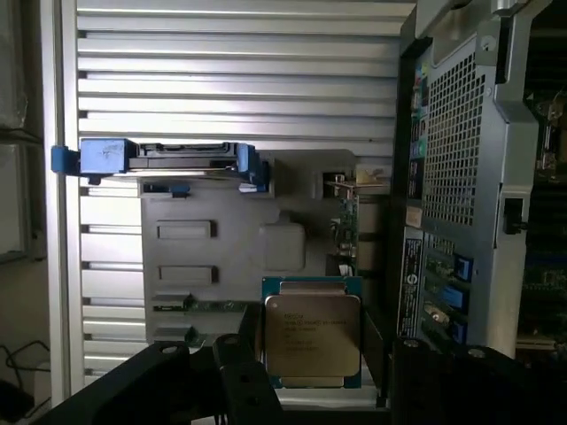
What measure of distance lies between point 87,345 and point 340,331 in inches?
13.76

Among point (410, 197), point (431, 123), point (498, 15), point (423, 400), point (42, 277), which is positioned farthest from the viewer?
point (42, 277)

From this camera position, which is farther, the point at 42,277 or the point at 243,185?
the point at 42,277

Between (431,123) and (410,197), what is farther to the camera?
(410,197)

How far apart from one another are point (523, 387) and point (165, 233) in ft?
1.056

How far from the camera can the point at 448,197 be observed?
0.248m

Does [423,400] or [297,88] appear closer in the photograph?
[423,400]

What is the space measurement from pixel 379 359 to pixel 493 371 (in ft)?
0.121

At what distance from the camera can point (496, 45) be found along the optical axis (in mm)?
193

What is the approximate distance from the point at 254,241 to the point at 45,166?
0.233 meters

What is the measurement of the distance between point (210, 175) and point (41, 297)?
52.49 inches

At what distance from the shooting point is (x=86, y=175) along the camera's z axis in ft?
0.690

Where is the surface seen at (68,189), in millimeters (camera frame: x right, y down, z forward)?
(-227, -29, 366)

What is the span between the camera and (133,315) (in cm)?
37.3

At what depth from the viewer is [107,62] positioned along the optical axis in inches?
13.95

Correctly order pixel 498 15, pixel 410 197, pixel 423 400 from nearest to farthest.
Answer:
1. pixel 423 400
2. pixel 498 15
3. pixel 410 197

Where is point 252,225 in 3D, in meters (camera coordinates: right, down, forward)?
(-0.031, 0.009, 0.355)

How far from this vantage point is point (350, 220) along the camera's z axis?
29.2 centimetres

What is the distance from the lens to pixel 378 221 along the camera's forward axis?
1.171 ft

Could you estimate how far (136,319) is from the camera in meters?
0.373

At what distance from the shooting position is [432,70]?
0.286m

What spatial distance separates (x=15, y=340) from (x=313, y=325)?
60.33 inches

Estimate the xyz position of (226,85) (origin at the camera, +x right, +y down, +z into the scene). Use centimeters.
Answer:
(-5.7, -13.4, 35.4)
